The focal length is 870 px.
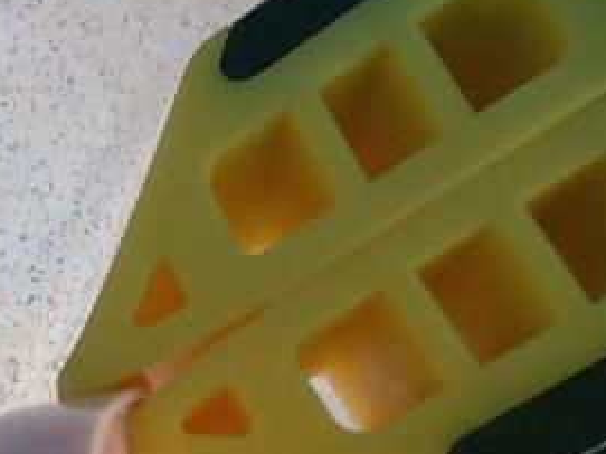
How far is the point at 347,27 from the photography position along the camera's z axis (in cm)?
8.2

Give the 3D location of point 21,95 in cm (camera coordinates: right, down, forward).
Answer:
(-10.1, -4.7, 31.5)

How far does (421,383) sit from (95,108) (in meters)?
0.29

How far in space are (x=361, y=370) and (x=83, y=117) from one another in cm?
27.8

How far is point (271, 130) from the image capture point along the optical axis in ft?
0.27

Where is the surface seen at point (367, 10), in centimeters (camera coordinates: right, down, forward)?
(0.6, -1.9, 8.2)

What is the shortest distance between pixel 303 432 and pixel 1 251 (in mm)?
236

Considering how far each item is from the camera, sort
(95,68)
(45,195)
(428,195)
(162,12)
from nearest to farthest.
(428,195), (45,195), (95,68), (162,12)

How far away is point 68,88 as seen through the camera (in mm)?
338

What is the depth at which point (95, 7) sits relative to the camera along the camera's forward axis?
0.36 metres

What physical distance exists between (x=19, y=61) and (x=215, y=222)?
0.26m

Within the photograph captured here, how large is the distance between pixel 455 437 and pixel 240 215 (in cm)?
2.9

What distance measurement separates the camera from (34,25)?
33.0cm

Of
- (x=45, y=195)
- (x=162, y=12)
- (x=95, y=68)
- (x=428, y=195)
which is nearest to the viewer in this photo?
(x=428, y=195)

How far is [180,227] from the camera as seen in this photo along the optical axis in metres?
0.08

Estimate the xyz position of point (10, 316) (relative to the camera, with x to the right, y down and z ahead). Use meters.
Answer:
(-0.097, 0.030, 0.283)

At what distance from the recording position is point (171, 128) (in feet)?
0.27

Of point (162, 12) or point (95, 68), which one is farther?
point (162, 12)

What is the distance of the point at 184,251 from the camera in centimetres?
8.0

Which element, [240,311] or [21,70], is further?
[21,70]

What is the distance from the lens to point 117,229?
0.34 meters

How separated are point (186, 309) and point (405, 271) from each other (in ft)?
0.07

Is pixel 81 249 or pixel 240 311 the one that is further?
pixel 81 249
